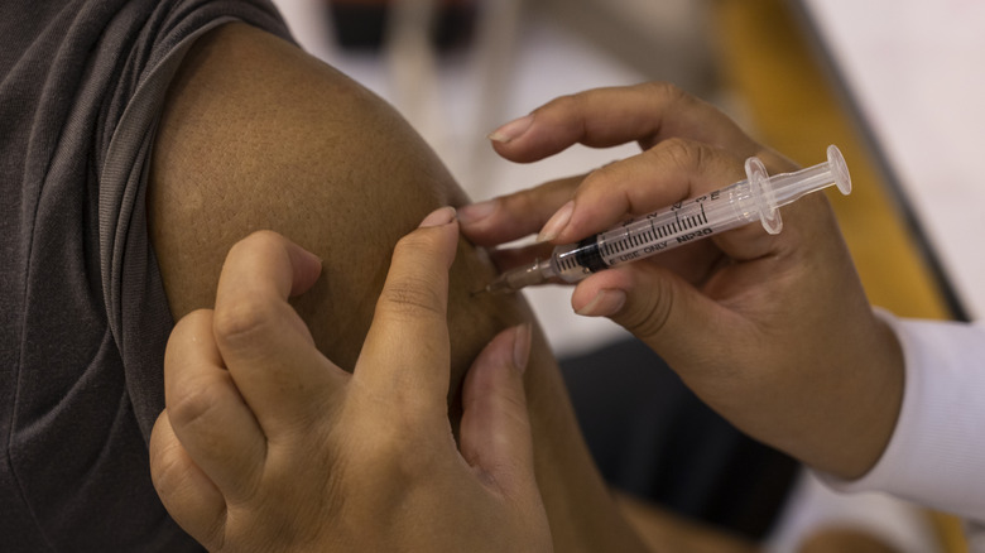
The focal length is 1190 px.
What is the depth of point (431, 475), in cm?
26.7
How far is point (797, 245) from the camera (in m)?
0.332
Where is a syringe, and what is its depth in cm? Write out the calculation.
Location: (682, 224)
Edges: (485, 289), (846, 166)
Apparent size = √((846 − 485)² + (289 − 166)²) = 381 px
Real size ≈ 10.0 cm
Distance from the camera = focal length × real size ÷ apparent size = 1190 × 10.0 ÷ 381 = 31.2 cm
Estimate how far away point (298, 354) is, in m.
0.256
